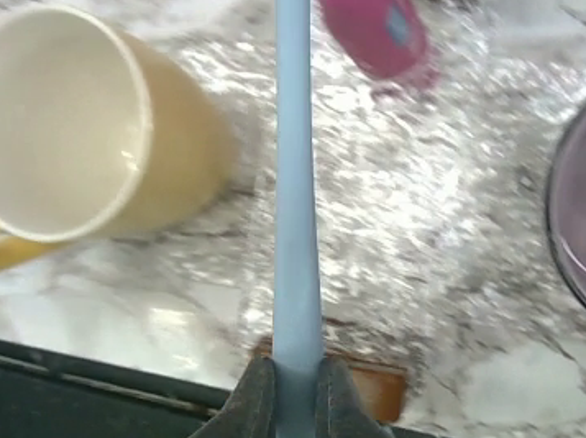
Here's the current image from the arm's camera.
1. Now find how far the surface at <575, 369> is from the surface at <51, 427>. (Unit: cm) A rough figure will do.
Roughly 28 cm
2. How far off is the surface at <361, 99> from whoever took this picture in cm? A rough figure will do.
Roughly 30 cm
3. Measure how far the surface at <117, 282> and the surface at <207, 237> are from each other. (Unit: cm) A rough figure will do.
Roughly 6 cm
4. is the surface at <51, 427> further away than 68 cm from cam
No
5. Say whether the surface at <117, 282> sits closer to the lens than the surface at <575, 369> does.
No
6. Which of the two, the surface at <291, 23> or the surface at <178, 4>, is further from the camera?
The surface at <178, 4>
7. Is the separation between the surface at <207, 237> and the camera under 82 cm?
Yes
